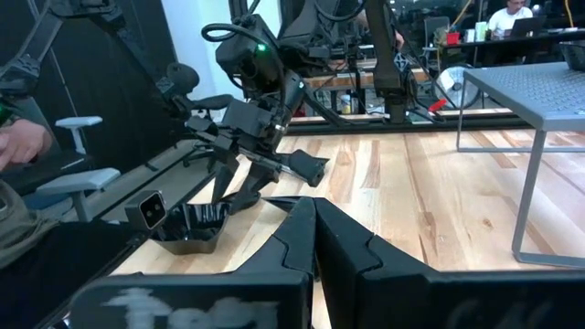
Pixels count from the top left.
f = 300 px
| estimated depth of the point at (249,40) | 34.8 cm |
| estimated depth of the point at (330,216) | 8.8 cm |
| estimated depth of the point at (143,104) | 285.1 cm |
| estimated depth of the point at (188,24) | 330.4 cm |
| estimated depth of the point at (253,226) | 42.2 cm |
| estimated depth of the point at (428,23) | 329.4 cm |
